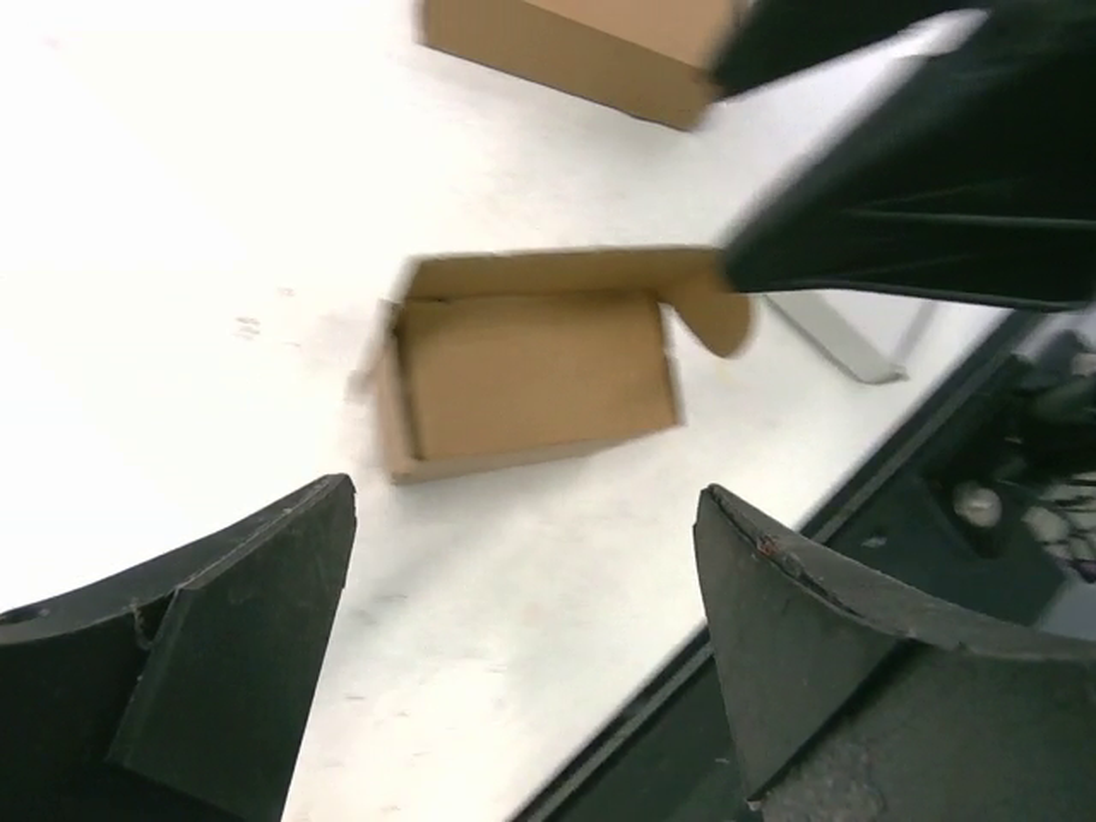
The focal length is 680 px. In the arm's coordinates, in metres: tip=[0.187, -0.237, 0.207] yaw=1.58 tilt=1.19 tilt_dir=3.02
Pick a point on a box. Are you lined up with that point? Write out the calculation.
Box: at (519, 358)
Spot straight below the gripper: (413, 557)
Error right in the picture ~ 0.023 m
Error up in the picture ~ 0.068 m
Picture right, in the arm's axes = (cos(yaw), sin(yaw)) = (cos(1.58), sin(1.58)) = (-0.009, 1.000)
Picture up, in the arm's axes = (-sin(yaw), cos(yaw)) = (-1.000, -0.009)
Move = error right * picture right + error up * picture up = 0.023 * (-0.009, 1.000) + 0.068 * (-1.000, -0.009) = (-0.068, 0.022) m
Goal = tip + move = (0.187, -0.237) + (-0.068, 0.022) = (0.119, -0.215) m
Length of the move = sqrt((-0.068)**2 + 0.022**2) = 0.071 m
Lined up (within 0.02 m)? 0.071 >= 0.02, so no
